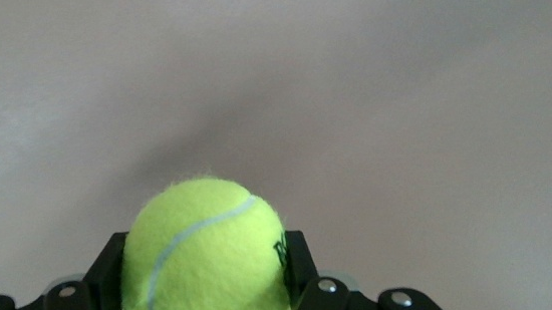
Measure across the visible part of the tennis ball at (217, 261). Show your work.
Actual size: about 5.6 cm
Opposite edges: (123, 261), (285, 261)
Size in the image = 285 - 123 = 162 px
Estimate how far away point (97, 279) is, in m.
0.120
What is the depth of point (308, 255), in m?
0.135
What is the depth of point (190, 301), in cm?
11.9
